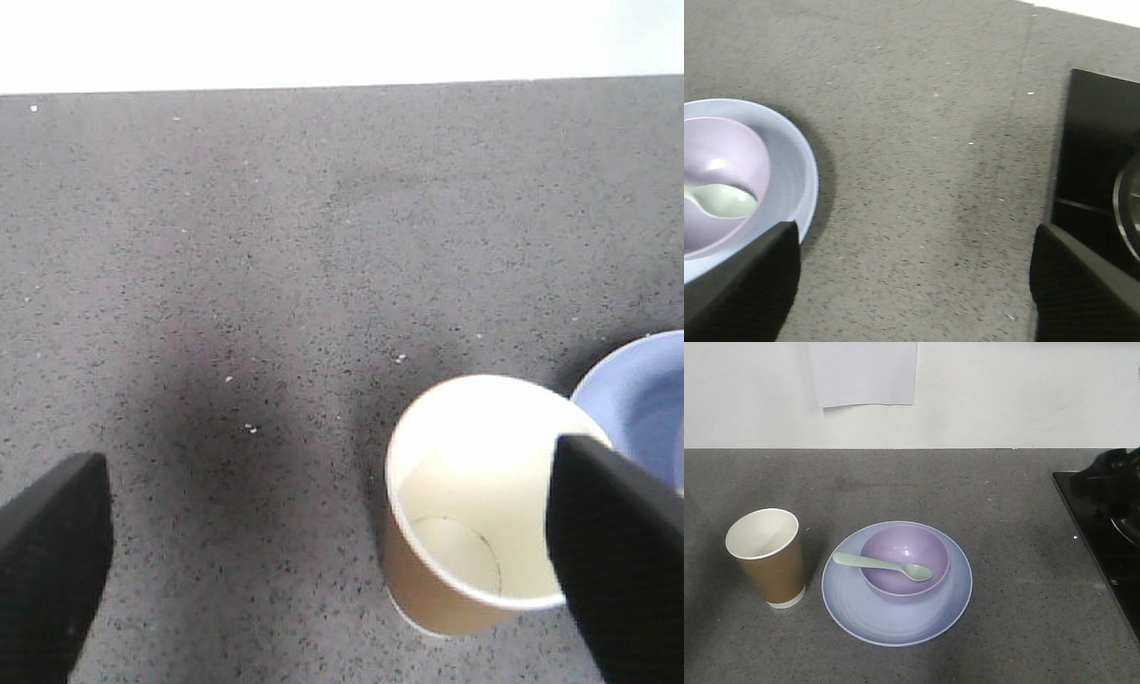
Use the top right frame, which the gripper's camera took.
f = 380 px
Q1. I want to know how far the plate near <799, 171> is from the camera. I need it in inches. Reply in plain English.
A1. I'd estimate 15.5 inches.

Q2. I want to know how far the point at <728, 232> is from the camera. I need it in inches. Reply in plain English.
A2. I'd estimate 14.8 inches.

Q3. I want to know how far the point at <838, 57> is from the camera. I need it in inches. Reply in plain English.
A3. I'd estimate 19.3 inches.

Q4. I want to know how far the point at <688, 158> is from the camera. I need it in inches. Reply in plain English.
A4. I'd estimate 15.5 inches.

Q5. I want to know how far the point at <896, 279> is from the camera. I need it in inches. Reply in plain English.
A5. I'd estimate 14.3 inches.

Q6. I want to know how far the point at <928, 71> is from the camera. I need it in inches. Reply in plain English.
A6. I'd estimate 18.9 inches.

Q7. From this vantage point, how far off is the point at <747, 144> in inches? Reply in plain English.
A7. Roughly 14.9 inches from the viewpoint.

